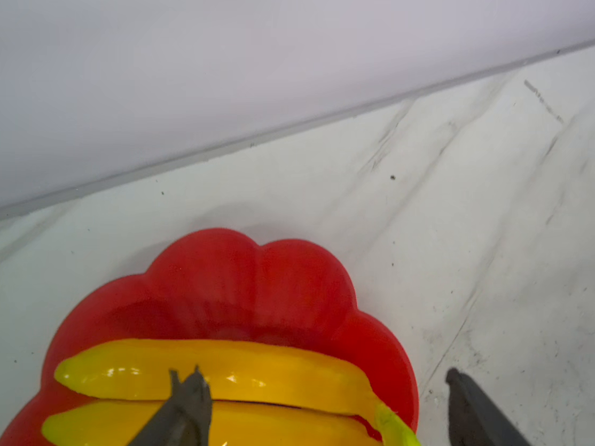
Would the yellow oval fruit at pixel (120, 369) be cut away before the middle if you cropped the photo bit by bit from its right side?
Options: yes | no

no

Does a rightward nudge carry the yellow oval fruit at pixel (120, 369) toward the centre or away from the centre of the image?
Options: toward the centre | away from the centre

toward the centre

